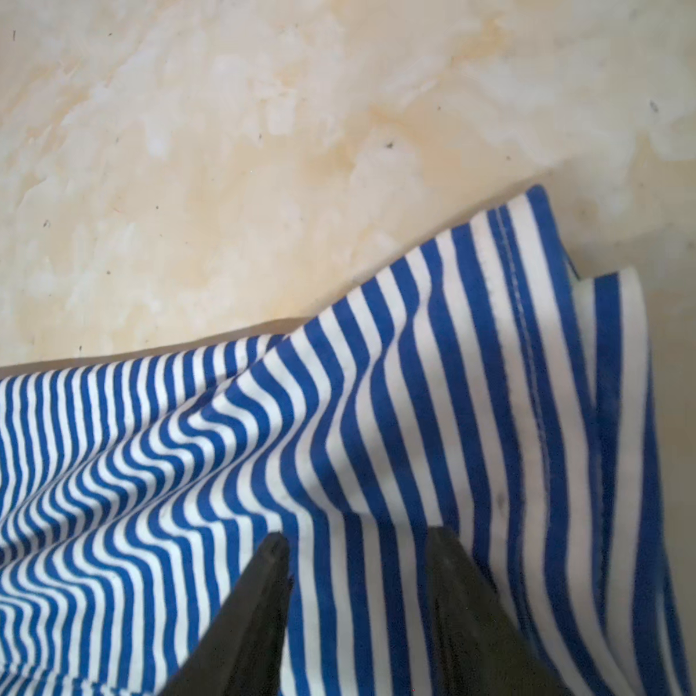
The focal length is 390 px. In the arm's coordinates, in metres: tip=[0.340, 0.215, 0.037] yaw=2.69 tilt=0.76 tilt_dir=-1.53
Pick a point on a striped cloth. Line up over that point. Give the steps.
Striped cloth: at (61, 508)
Spot straight below the gripper: (380, 539)
Gap right in the picture ≈ -0.139 m
Gap up in the picture ≈ -0.002 m
Picture right, in the arm's axes = (cos(yaw), sin(yaw)) = (cos(2.69), sin(2.69)) = (-0.900, 0.436)
Picture up, in the arm's axes = (-sin(yaw), cos(yaw)) = (-0.436, -0.900)
Move = gap right × picture right + gap up × picture up = -0.139 × (-0.900, 0.436) + (-0.002) × (-0.436, -0.900) = (0.126, -0.059) m
Goal = tip + move = (0.340, 0.215) + (0.126, -0.059) = (0.466, 0.156) m
Distance to move = √(0.126² + (-0.059)²) = 0.139 m
Lined up to begin with (within 0.02 m)? 0.139 ≥ 0.02, so no
